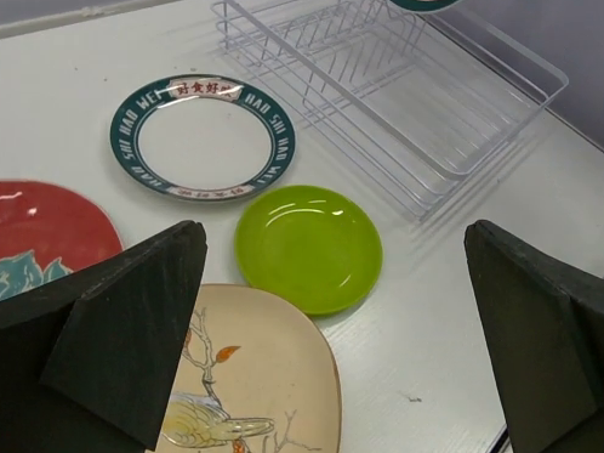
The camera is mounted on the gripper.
- Taking min over x of the image's centre point and the teal-rimmed plate at <206, 139>, which would be picked, the object or the centre?
- The object.
- In which direction, right or left, would the red plate at <30, 232> travel across the frame if it were taken away from the middle?
- Left.
- Hooking the dish rack at <419, 96> and towing it leftward across the picture would take it which way, toward the centre or away from the centre?
- Toward the centre.
